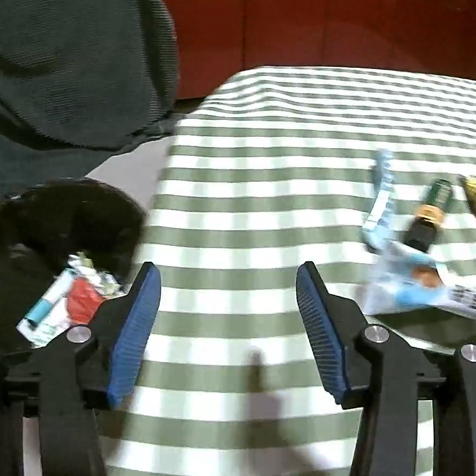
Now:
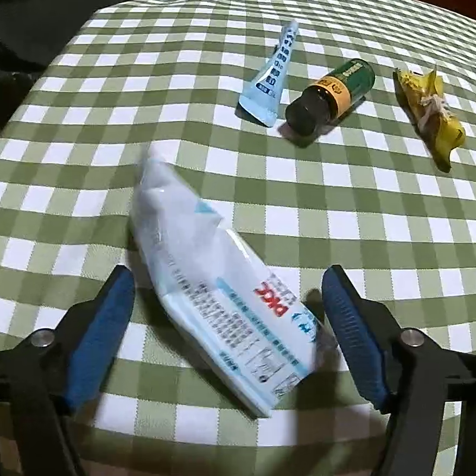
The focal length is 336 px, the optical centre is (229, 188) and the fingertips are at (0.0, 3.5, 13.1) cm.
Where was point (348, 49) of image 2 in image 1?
[421, 161]
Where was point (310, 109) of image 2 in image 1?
[421, 239]
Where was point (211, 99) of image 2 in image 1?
[342, 236]
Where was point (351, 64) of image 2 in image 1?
[437, 186]
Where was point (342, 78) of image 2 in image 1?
[440, 206]
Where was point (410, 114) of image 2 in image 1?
out of view
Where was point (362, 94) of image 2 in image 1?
[447, 211]
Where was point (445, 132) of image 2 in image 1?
out of view
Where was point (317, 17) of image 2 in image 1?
[381, 122]
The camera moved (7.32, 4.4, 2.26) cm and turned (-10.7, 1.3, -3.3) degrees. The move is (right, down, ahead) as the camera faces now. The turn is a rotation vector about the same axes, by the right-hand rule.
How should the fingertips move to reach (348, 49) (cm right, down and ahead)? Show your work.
Same point in image 1: (421, 161)
Lens distortion: too large to triangulate
Depth ≈ 22.8 cm
Right of the camera ≈ 9.0 cm
Down from the camera ≈ -10.5 cm
From the fingertips = (right, down, depth) - fingertips = (9.0, -10.5, 22.8) - (0.0, 3.5, 13.1) = (9.0, -14.0, 9.7) cm
Between the fingers? no
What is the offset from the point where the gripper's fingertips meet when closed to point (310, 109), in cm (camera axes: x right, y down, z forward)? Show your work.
Same point in image 1: (421, 239)
Lens distortion: too large to triangulate
Depth ≈ 16.0 cm
Right of the camera ≈ 4.0 cm
Down from the camera ≈ -3.9 cm
From the fingertips = (right, down, depth) - fingertips = (4.0, -3.9, 16.0) - (0.0, 3.5, 13.1) = (4.0, -7.4, 2.9) cm
Between the fingers? no
